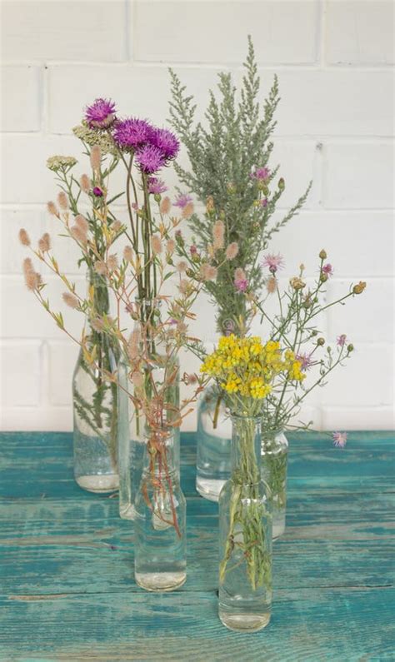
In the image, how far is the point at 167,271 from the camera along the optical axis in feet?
4.63

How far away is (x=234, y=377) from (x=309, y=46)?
78 cm

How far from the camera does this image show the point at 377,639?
0.84m

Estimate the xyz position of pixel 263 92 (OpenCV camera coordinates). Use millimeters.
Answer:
(107, -384, 1388)

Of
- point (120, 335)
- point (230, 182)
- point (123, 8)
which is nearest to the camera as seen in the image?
point (120, 335)

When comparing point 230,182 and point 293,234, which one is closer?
point 230,182

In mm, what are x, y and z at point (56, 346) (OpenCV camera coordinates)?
(-242, 27, 1478)

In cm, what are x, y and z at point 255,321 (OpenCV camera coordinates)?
(10, -2, 146)

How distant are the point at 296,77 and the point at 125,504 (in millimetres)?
739

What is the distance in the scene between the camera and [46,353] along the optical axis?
1.48 m

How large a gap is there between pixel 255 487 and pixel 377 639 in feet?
0.61

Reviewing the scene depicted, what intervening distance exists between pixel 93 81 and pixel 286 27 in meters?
0.32

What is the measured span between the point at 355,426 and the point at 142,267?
72cm

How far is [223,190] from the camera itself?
1.09 m

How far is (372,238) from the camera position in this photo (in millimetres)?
1452

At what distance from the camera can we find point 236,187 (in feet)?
3.51

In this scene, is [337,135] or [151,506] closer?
[151,506]

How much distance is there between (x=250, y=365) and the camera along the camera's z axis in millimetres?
802

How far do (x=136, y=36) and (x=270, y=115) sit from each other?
380 mm

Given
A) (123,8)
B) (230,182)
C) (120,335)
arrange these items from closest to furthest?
(120,335)
(230,182)
(123,8)

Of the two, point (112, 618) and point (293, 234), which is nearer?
point (112, 618)

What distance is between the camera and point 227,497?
34.3 inches

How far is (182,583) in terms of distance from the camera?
37.2 inches
